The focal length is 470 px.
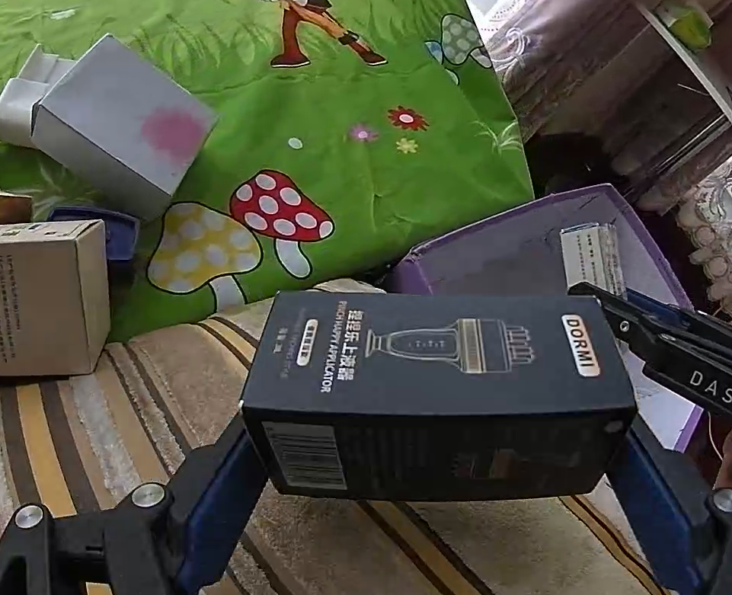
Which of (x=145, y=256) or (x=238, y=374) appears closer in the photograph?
(x=238, y=374)

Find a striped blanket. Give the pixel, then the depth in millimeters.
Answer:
[65,455], 121 millimeters

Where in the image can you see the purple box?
[507,242]

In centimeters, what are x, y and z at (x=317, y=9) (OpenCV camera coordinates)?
(-5.7, -27.5, 39.2)

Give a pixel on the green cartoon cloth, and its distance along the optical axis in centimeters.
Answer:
(309,52), 35.5 centimeters

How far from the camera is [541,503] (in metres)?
0.149

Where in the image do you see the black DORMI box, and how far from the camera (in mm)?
(439, 391), 91 mm

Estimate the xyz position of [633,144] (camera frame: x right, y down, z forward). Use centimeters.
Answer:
(100.5, -58.4, 150.9)

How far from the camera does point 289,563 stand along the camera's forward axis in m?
0.112

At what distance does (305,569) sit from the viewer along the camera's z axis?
0.111 metres

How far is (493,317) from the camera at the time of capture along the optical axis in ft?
0.348

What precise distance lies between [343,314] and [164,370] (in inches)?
3.59

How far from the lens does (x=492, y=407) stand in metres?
0.088

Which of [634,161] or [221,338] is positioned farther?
[634,161]

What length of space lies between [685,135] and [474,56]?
1.363 m

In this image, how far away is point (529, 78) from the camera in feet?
3.442

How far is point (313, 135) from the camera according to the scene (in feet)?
1.025

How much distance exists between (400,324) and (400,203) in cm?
22.2

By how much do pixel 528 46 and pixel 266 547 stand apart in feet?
3.827

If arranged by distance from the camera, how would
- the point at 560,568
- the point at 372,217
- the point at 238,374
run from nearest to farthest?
the point at 560,568, the point at 238,374, the point at 372,217

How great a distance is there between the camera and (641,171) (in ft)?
4.904
